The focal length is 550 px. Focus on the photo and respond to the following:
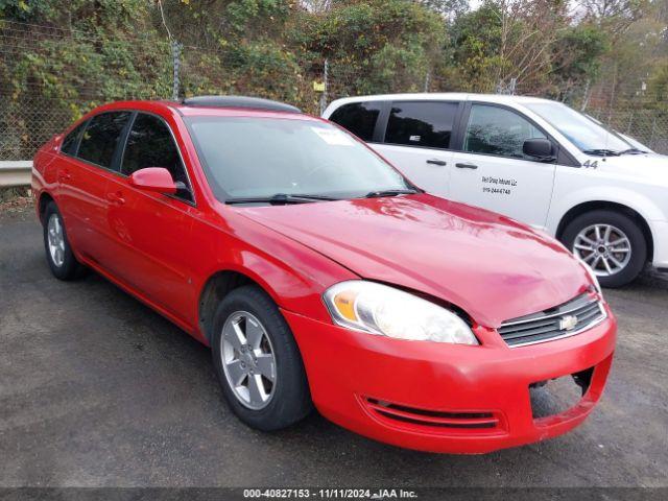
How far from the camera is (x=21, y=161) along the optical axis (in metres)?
7.55

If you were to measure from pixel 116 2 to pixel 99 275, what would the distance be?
6.70 meters

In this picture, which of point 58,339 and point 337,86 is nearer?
point 58,339

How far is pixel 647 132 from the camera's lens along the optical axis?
515 inches

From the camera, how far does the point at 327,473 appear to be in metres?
2.43

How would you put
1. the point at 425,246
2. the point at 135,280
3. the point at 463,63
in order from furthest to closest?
the point at 463,63 > the point at 135,280 > the point at 425,246

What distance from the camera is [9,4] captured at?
7660mm

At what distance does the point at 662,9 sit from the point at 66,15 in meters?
30.4

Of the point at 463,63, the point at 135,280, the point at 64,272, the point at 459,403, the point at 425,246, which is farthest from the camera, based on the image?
the point at 463,63

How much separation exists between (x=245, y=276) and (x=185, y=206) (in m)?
0.61

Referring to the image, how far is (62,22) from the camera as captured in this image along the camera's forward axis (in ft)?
28.1

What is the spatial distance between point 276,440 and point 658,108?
14.4 m

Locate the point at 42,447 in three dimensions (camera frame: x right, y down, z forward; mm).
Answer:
(-1324, 893, 2518)

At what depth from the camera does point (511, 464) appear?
2.54m

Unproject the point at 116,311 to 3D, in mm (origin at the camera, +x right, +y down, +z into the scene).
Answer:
(-1614, 453, 4113)

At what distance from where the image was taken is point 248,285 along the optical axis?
2.68 metres

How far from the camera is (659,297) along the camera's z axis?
5.12 m

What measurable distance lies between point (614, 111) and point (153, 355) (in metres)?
13.4

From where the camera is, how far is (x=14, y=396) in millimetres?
2934

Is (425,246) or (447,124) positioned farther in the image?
(447,124)

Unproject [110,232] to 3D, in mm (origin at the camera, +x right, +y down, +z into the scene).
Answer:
(-1510, -123, 3740)

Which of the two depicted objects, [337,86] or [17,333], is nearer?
[17,333]

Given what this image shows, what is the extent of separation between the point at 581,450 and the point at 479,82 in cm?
1444
